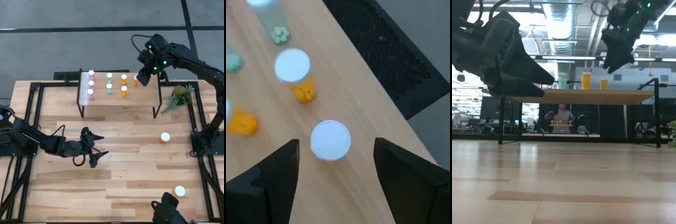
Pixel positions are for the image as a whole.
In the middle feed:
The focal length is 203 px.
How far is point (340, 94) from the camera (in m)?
0.202
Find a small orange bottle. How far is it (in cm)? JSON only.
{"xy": [330, 140], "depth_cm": 13.1}
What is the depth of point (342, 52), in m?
0.212
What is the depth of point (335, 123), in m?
0.134
